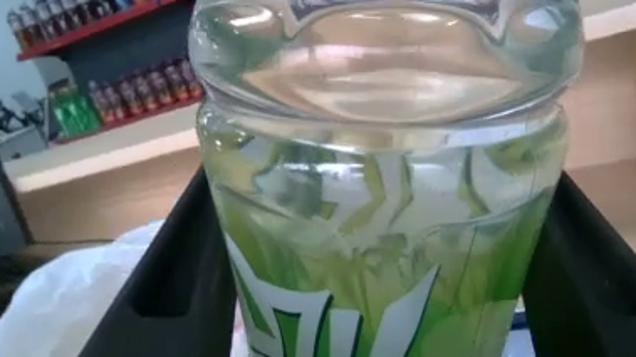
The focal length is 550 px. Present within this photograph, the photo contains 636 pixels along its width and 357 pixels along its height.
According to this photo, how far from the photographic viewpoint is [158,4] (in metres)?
2.059

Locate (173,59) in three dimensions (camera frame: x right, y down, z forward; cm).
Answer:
(-60.6, -50.2, 229.5)

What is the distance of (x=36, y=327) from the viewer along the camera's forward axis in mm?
432

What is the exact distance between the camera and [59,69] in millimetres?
2479

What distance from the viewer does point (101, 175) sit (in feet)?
2.465

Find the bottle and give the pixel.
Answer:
(378, 232)

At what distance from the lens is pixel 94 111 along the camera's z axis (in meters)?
2.334

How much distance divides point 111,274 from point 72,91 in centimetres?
209.4

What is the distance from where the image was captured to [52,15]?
217.8 centimetres

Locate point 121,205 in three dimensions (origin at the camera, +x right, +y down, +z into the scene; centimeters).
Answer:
(-27.5, 3.7, 77.0)

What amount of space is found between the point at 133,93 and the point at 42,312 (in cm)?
191.9

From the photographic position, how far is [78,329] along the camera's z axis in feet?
1.511

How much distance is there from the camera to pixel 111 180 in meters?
0.753
